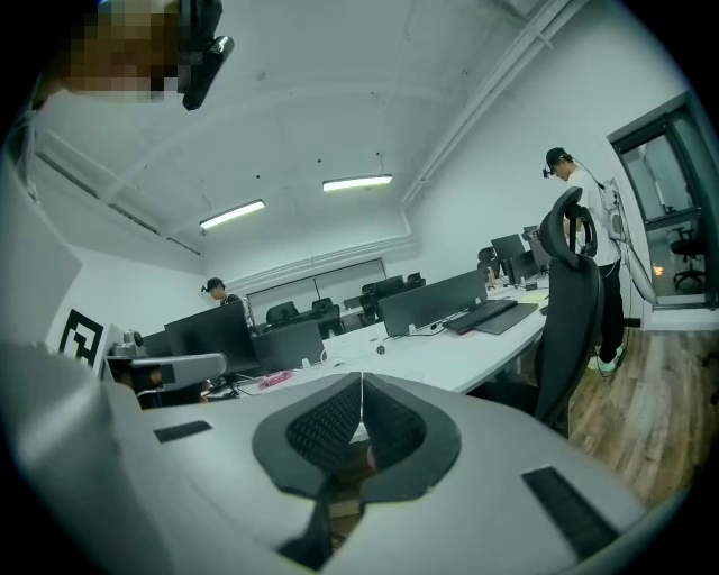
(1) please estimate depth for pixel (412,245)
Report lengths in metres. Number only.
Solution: 4.20
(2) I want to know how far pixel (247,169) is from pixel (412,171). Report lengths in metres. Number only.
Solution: 3.24
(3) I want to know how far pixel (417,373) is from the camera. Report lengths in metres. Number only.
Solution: 0.54
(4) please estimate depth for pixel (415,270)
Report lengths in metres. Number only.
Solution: 4.29
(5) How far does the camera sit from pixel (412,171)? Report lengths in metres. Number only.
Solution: 3.24
